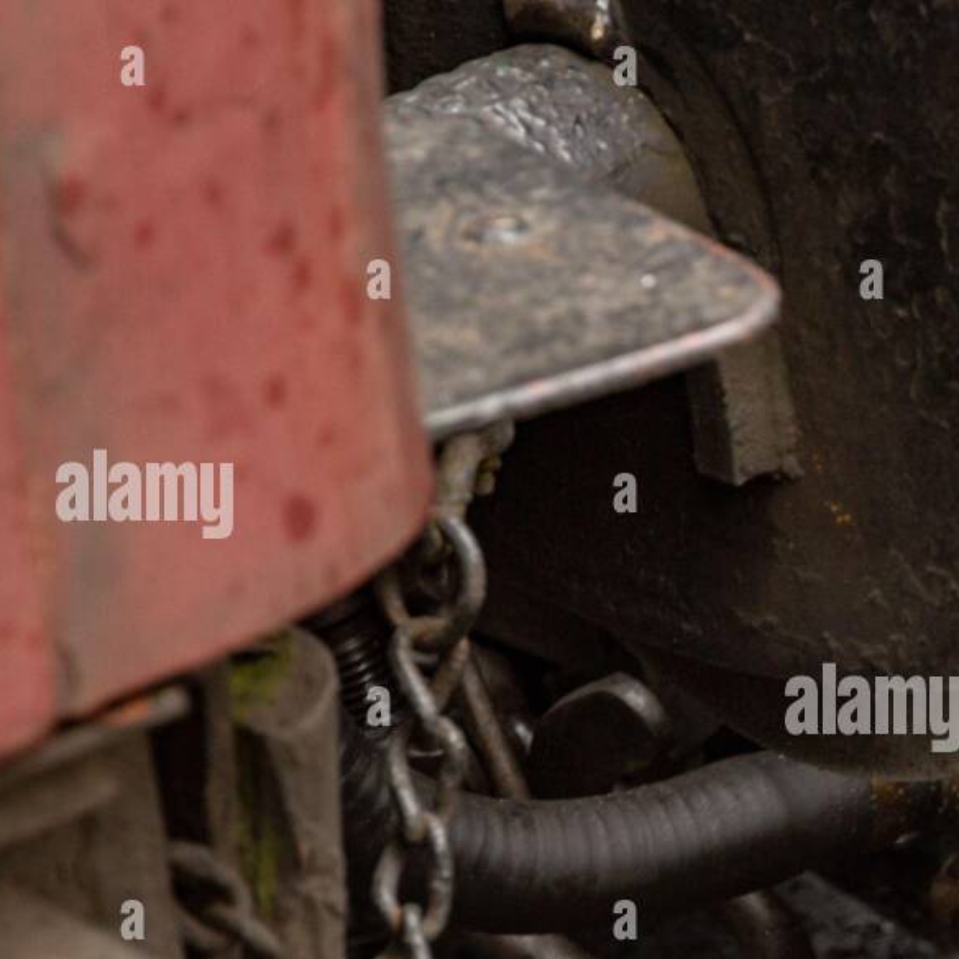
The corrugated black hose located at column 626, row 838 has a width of 0.06 m.
